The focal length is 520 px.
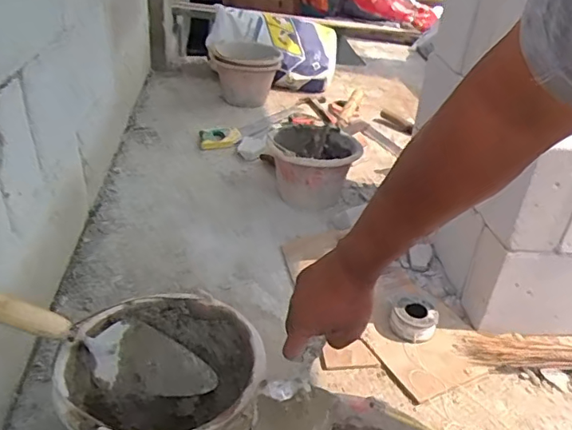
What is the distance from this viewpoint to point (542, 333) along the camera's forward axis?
39.10 inches

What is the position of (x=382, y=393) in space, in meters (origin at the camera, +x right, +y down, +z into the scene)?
(0.161, 0.297, 0.856)

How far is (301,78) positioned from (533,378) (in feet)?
5.314

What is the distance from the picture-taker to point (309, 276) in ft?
1.898

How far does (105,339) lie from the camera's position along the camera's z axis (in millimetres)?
710

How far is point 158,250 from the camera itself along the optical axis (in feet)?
3.793

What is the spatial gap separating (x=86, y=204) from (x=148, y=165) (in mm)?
319

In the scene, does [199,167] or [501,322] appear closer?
[501,322]

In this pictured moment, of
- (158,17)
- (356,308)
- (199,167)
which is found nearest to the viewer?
(356,308)

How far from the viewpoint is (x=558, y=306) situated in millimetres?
968

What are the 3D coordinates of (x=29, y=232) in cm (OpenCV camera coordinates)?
(-41.4, 2.9, 86.7)

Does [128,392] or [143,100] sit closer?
[128,392]

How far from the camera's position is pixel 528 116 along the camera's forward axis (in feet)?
1.154

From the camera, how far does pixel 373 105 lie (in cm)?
216.2

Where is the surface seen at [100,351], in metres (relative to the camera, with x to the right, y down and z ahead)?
(-0.243, 0.179, 0.701)

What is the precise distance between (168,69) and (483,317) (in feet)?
6.230

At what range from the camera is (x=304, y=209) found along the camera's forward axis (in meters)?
1.361

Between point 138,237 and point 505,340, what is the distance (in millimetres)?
814

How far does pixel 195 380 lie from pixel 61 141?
1.004 meters

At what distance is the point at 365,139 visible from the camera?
1776 millimetres

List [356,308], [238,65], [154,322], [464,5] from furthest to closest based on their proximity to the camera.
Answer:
[238,65] > [464,5] > [154,322] > [356,308]

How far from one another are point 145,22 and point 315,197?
1224 mm
